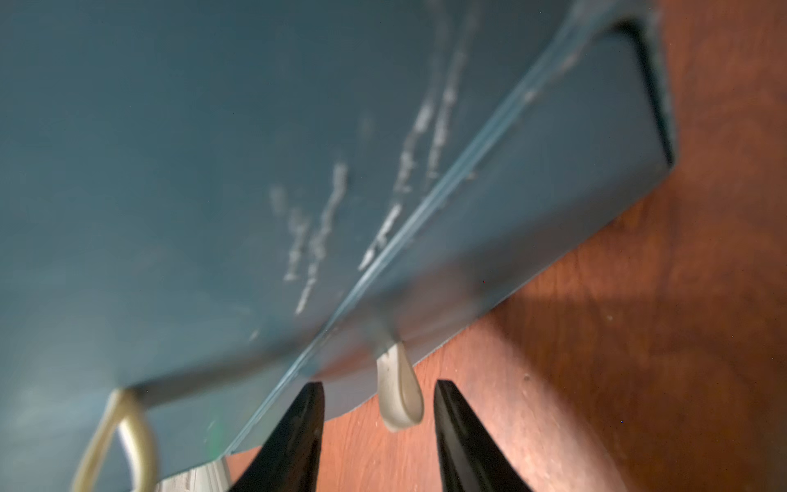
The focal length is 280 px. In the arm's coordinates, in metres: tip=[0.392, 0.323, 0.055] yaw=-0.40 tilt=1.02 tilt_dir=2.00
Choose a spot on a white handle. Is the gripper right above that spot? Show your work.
White handle: pixel (401, 396)
Going straight down, the gripper lands at: (386, 401)
Offset right in the picture ≈ 0.006 m
Offset up in the picture ≈ 0.003 m
Picture right, in the arm's axes = (cos(yaw), sin(yaw)) = (cos(-0.40), sin(-0.40)) = (0.921, -0.389)
Picture up, in the arm's axes = (-sin(yaw), cos(yaw)) = (0.389, 0.921)
Move = offset right × picture right + offset up × picture up = 0.006 × (0.921, -0.389) + 0.003 × (0.389, 0.921) = (0.007, 0.000) m
Goal = tip + move = (0.392, 0.323) + (0.007, 0.000) = (0.399, 0.323) m
Length of the move = √(0.007² + 0.000²) = 0.007 m
Lined up (within 0.02 m)? 0.007 < 0.02, so yes
